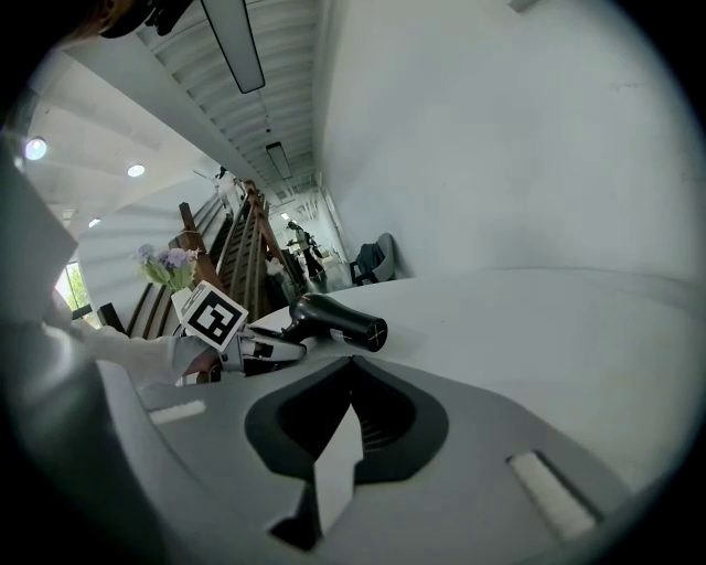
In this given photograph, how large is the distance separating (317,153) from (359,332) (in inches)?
121.03

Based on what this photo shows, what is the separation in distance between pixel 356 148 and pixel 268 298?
1.956m

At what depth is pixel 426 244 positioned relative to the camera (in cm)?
81.6

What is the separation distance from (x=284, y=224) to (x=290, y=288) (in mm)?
2633

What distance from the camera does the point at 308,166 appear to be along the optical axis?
10.167 ft

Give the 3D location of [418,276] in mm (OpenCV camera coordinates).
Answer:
(414, -20, 1023)

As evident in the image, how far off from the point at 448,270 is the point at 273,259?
7.634 ft

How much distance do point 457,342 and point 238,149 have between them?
9.737 feet

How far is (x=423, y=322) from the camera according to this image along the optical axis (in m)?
0.262

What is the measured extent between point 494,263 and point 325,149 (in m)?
2.212

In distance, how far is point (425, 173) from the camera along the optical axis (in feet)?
1.947

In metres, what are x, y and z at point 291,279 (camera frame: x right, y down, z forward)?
(-1.016, 0.003, 2.638)

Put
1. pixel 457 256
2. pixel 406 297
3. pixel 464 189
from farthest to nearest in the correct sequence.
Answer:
pixel 457 256 > pixel 464 189 > pixel 406 297

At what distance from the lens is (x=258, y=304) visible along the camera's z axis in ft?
5.304

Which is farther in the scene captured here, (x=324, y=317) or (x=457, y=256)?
(x=457, y=256)

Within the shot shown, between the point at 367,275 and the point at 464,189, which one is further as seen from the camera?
the point at 367,275

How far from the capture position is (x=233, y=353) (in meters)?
0.194

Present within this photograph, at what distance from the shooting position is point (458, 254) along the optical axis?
62.5 centimetres

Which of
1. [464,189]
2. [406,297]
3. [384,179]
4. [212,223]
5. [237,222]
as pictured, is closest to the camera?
[406,297]

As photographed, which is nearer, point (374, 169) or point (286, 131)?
point (374, 169)

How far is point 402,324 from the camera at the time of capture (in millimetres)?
278

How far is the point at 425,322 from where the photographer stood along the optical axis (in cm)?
25.8

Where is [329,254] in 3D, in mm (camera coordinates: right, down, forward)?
(-744, -767, 5001)
